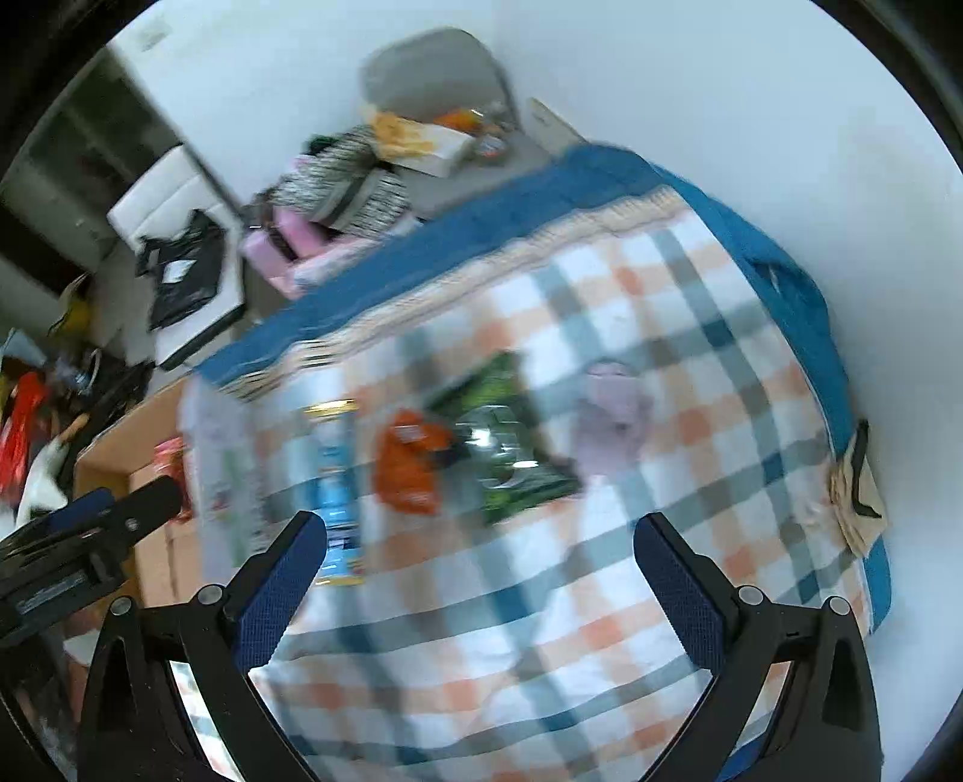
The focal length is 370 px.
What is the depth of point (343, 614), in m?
0.295
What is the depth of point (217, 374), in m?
0.415
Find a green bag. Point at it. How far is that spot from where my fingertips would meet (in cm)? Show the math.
Where the fingertips would meet: at (482, 511), depth ≈ 12.9 cm
Green bag: at (489, 411), depth ≈ 28.4 cm
Forward = object depth − fingertip depth = 28.4 − 12.9 = 15.5 cm
Right of the fingertips ≈ 0.6 cm
Down from the fingertips ≈ -3.5 cm
Distance = √(forward² + right² + down²) = √(15.5² + 0.6² + (-3.5)²) = 15.9 cm
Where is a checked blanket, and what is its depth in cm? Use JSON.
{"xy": [519, 647], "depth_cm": 27.2}
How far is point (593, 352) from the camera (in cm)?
31.8
